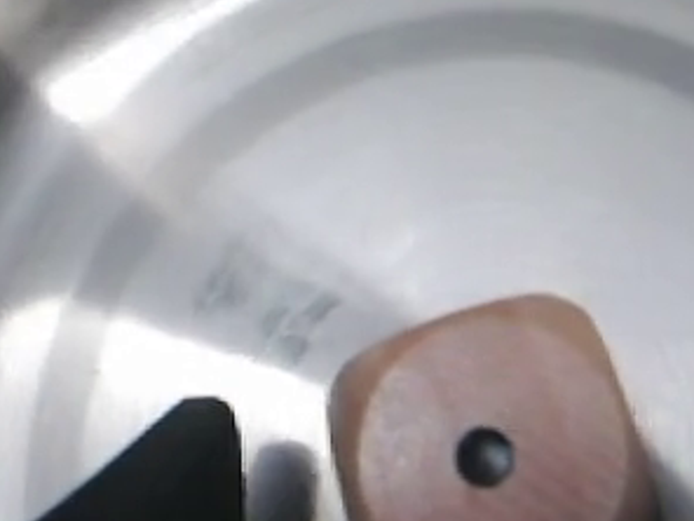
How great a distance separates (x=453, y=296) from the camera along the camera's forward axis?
146 millimetres

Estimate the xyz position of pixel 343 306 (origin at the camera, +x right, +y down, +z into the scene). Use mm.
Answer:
(0, 6, 148)

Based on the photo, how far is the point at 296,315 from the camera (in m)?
0.148

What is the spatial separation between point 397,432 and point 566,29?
0.067 m

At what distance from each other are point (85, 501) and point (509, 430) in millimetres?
39

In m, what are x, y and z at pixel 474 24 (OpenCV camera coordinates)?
(0.017, -0.032, 0.154)

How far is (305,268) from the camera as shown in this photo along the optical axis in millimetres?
149

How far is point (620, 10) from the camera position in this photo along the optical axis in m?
0.151

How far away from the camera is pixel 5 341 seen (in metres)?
0.148

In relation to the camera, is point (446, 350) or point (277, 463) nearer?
point (446, 350)

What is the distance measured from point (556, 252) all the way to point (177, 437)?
0.198 feet

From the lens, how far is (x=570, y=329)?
113 mm

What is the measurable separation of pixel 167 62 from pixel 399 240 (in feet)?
0.127

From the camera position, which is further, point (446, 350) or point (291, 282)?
point (291, 282)

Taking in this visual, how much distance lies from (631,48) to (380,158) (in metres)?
0.037

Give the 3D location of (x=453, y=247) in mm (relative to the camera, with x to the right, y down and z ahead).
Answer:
(14, -2, 148)

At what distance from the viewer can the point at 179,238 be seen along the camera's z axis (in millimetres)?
151

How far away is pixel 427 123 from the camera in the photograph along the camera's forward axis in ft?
0.500

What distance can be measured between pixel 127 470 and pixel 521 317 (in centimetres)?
4.0

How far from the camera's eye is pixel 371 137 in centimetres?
15.3

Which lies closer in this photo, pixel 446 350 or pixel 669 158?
pixel 446 350
